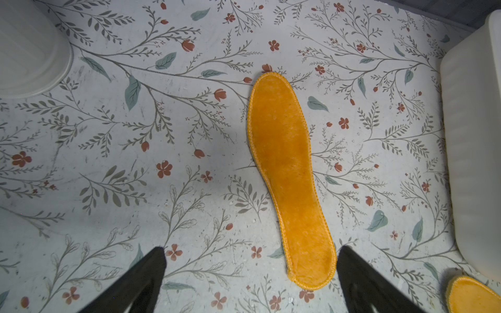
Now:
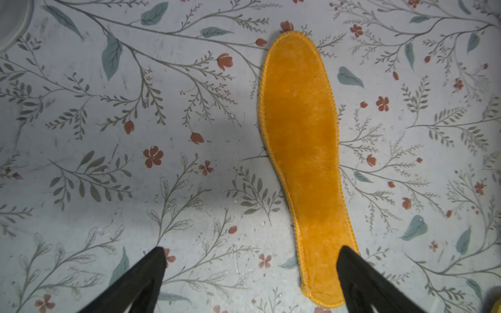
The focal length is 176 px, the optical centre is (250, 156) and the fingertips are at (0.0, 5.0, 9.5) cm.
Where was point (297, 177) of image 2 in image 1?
[279, 181]
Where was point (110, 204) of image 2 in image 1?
[128, 208]
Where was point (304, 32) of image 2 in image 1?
[280, 72]
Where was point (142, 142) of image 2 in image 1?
[156, 157]
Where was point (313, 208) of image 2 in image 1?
[293, 206]
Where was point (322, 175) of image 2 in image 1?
[299, 179]
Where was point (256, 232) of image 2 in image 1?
[249, 228]
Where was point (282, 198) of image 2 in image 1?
[269, 199]
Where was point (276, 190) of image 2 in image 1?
[264, 193]
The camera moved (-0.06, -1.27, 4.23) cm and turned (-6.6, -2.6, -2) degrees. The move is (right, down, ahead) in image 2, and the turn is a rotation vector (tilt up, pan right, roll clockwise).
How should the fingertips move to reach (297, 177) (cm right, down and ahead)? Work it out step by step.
Match in image 1: (279, 181)
Lens distortion: small, but non-square pixels can throw off triangulation
Depth ≈ 16.1 cm
Right of the camera = (x - centre x) × depth / focal length = (297 - 250) × 16.1 / 176 = 4.3 cm
Down from the camera = (y - centre y) × depth / focal length = (177 - 156) × 16.1 / 176 = 1.9 cm
Offset = (right, down, depth) - fingertips = (4.3, 1.9, 16.1) - (0.0, 5.0, 9.5) = (4.3, -3.1, 6.6) cm
Between the fingers? no
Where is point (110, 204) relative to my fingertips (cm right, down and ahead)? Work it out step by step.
Match in image 1: (128, 208)
Lens distortion: small
With the camera's turn undone = (128, 208) rotated by (6.6, 2.6, 2) degrees = (141, 182)
Parallax in x = 141 - 110 = 31 px
Pixels from centre = 141 - 250 = -109 px
Depth = (focal length × move right - pixels from centre × move ahead) / parallax = (176 × (-0.06) - (-109) × 4.23) / 31 = (-10.56 - (-461.07)) / 31 = 450.51 / 31 = 14.5 cm
Right of the camera ≈ -11.6 cm
Down from the camera ≈ 3.7 cm
Offset = (right, down, depth) - fingertips = (-11.6, 3.7, 14.5) - (0.0, 5.0, 9.5) = (-11.6, -1.3, 5.0) cm
Between the fingers? no
